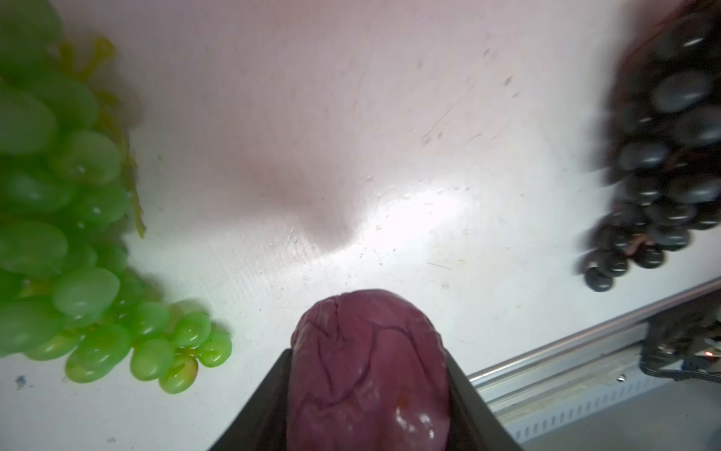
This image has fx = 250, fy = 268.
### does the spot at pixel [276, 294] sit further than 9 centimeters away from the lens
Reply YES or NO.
YES.

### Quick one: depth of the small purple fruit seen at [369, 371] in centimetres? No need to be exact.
7

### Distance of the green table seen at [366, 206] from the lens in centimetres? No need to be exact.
Can't see any green table.

